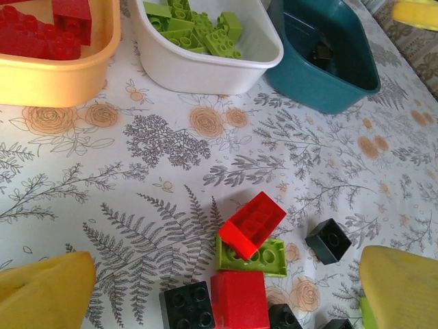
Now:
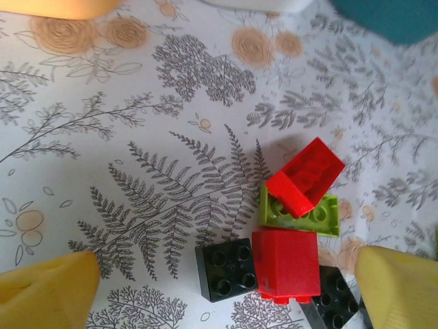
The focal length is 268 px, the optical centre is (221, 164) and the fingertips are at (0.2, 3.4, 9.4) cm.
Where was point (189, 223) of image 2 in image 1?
[154, 272]
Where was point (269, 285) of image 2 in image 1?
[225, 323]
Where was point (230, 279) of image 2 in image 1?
[190, 319]
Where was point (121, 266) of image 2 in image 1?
[90, 316]
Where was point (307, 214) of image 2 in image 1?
[257, 258]
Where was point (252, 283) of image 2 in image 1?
[209, 321]
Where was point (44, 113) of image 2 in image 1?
[29, 183]
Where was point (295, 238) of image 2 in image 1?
[246, 278]
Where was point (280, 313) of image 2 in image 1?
out of view
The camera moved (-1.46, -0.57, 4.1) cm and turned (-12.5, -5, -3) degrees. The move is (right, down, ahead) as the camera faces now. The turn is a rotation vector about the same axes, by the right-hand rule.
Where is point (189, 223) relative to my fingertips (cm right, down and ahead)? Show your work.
Same point in image 1: (154, 272)
Lens distortion: small
Without the rotation = (154, 272) rotated by (12.5, 5, 3) degrees = (178, 205)
Parallax in y = 205 - 223 = -18 px
Pixels from centre = 205 - 164 = 41 px
Depth = (focal length * move down - pixels from centre * move ahead) / parallax = (268 * (-0.57) - 41 * 4.1) / (-18) = (-152.76 - 168.1) / (-18) = -320.86 / (-18) = 17.8 cm
Right of the camera = (x - centre x) * depth / focal length = (189 - 221) * 17.8 / 268 = -2.1 cm
Down from the camera = (y - centre y) * depth / focal length = (223 - 164) * 17.8 / 268 = 3.9 cm
From the fingertips = (right, down, depth) - fingertips = (-2.1, 3.9, 17.8) - (0.2, 3.4, 9.4) = (-2.3, 0.5, 8.4) cm
Would closing now pinch that exact spot? no
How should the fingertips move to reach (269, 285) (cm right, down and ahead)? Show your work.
Same point in image 1: (225, 323)
Lens distortion: small
Without the rotation = (225, 323) rotated by (12.5, 5, 3) degrees = (241, 253)
Parallax in y = 253 - 285 = -32 px
Pixels from centre = 253 - 164 = 89 px
Depth = (focal length * move down - pixels from centre * move ahead) / parallax = (268 * (-0.57) - 89 * 4.1) / (-32) = (-152.76 - 364.9) / (-32) = -517.66 / (-32) = 16.2 cm
Right of the camera = (x - centre x) * depth / focal length = (269 - 221) * 16.2 / 268 = 2.9 cm
Down from the camera = (y - centre y) * depth / focal length = (285 - 164) * 16.2 / 268 = 7.3 cm
From the fingertips = (right, down, depth) - fingertips = (2.9, 7.3, 16.2) - (0.2, 3.4, 9.4) = (2.7, 3.9, 6.8) cm
Would closing now pinch that exact spot? no
